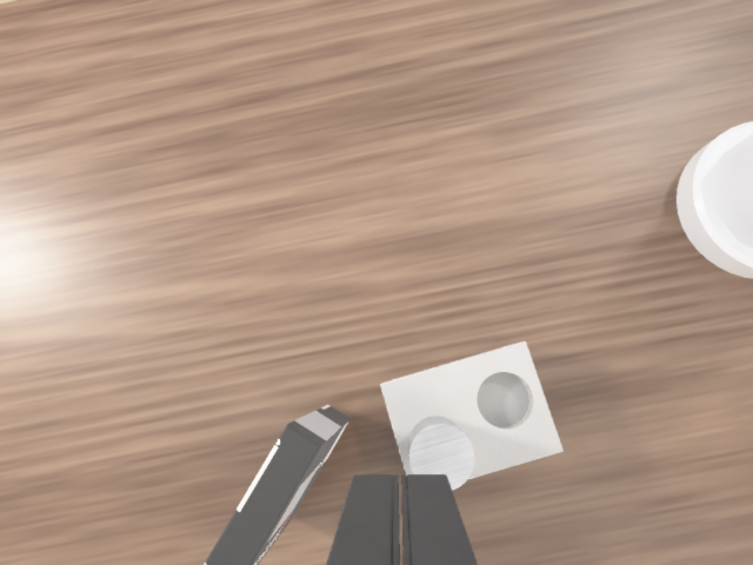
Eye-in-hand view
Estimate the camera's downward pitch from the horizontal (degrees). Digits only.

80

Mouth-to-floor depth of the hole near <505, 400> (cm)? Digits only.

0.9

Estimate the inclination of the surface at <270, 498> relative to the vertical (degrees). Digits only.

90

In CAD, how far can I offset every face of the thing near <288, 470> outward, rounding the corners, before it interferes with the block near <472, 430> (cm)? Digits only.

2.3

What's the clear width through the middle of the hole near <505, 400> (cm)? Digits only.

2.9

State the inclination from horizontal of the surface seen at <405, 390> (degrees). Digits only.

0

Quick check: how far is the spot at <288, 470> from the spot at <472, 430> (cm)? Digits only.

10.5

